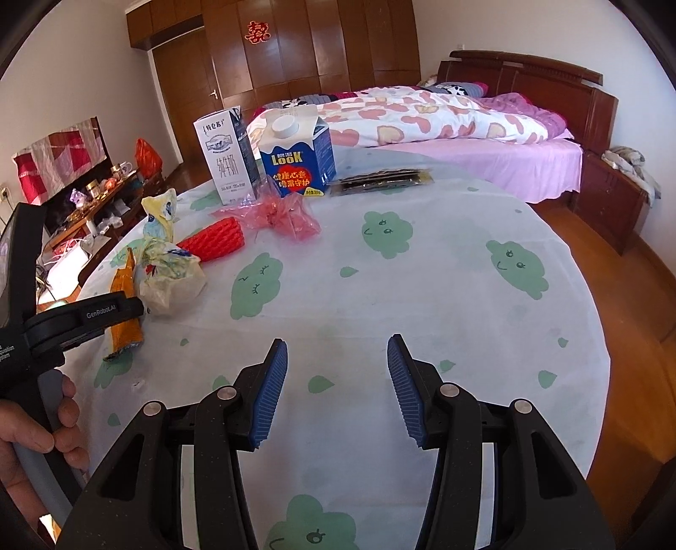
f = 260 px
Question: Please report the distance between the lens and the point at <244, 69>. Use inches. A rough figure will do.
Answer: 88 inches

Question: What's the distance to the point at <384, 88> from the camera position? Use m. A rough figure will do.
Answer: 1.51 meters

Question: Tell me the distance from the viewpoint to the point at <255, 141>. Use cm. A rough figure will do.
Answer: 91 centimeters

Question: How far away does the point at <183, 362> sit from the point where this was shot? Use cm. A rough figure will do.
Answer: 16 centimeters

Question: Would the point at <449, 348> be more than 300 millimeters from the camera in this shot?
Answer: No

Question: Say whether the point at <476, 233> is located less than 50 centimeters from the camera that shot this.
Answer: Yes

